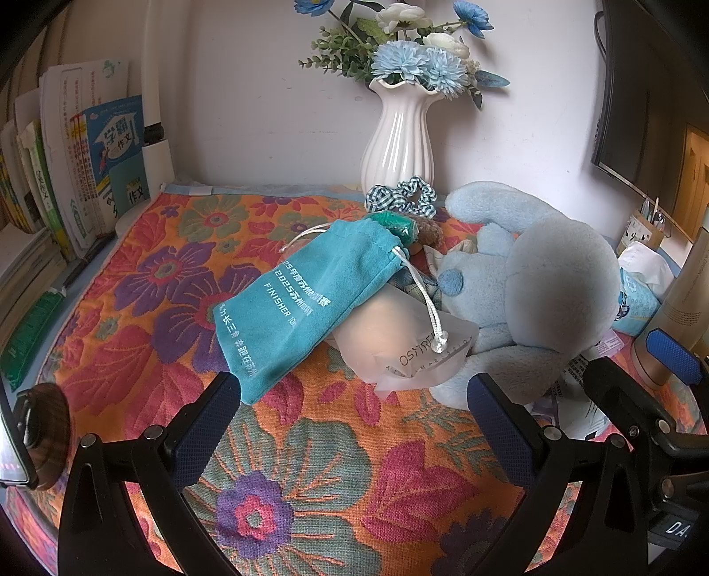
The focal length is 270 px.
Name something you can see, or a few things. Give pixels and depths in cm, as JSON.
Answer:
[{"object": "blue plush", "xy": [532, 301], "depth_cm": 10.1}, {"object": "frosted bag", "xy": [399, 341], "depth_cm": 13.1}, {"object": "flowered cloth", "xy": [310, 465], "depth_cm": 11.4}]

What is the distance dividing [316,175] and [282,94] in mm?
145

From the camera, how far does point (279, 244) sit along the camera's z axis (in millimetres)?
257

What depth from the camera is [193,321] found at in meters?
0.176

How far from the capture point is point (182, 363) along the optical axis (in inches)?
5.85

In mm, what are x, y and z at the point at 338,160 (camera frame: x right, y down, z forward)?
(-21, -210, 384)

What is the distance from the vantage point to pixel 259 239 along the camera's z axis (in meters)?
0.263

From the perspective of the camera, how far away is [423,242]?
0.242 meters

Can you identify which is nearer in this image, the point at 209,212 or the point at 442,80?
the point at 442,80

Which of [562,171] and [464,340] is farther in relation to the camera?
[562,171]

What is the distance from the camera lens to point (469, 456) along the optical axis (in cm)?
11.9

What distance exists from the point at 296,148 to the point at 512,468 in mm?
437

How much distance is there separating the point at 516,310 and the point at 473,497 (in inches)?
3.84

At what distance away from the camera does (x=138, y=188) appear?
328 millimetres

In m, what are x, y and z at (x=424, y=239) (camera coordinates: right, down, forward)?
(0.068, -0.052, 0.243)

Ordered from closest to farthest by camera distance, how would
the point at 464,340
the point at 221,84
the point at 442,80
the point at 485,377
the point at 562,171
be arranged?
the point at 485,377 → the point at 464,340 → the point at 442,80 → the point at 221,84 → the point at 562,171

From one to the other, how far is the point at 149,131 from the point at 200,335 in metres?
0.341

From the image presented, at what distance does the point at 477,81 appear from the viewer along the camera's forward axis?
0.899ft
